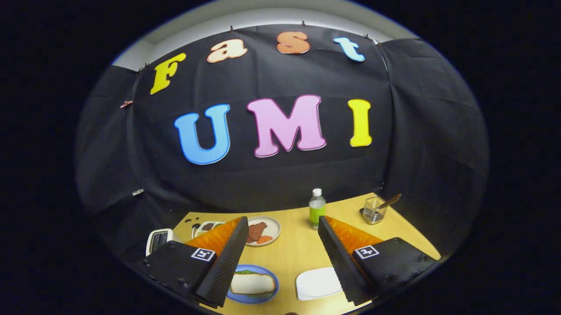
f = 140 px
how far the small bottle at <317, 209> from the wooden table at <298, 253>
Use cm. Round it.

21

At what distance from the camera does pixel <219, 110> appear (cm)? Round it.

62

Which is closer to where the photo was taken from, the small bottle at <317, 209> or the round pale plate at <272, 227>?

small bottle

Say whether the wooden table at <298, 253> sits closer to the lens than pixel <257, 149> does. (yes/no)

Yes

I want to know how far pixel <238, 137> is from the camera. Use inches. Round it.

26

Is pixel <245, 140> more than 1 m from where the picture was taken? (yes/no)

No

